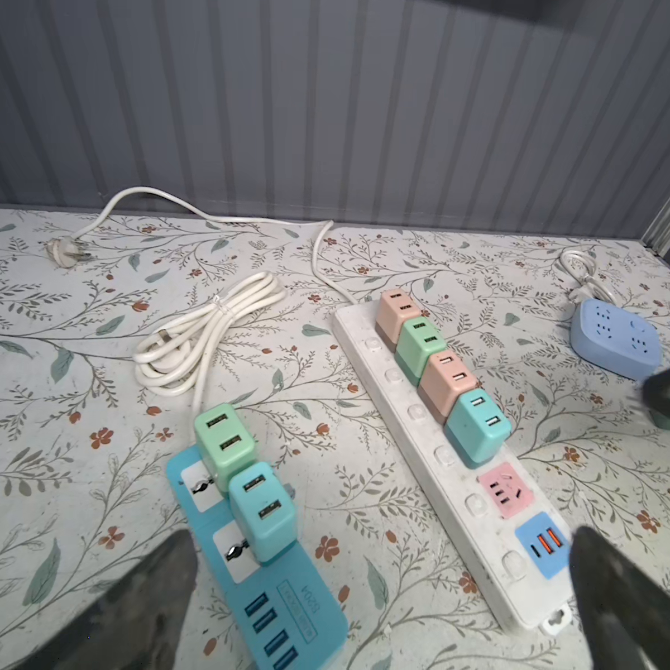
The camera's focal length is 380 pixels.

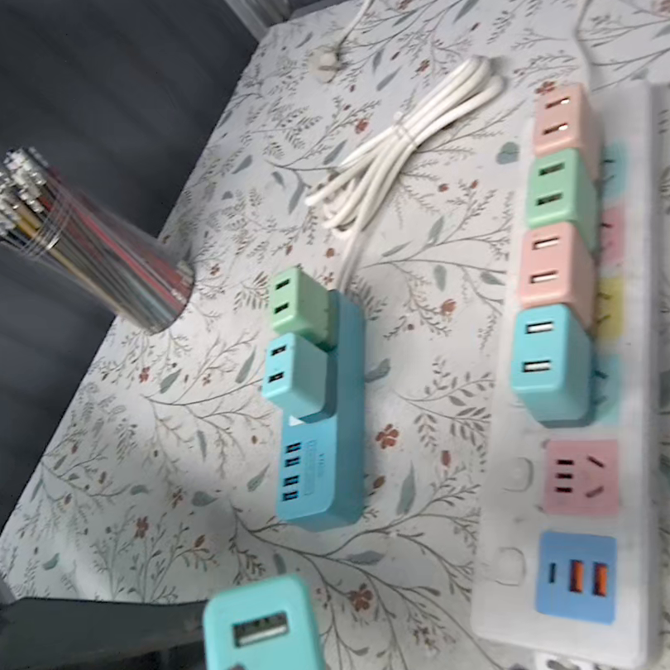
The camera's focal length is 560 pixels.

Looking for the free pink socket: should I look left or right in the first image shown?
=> right
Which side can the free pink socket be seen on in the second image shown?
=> right
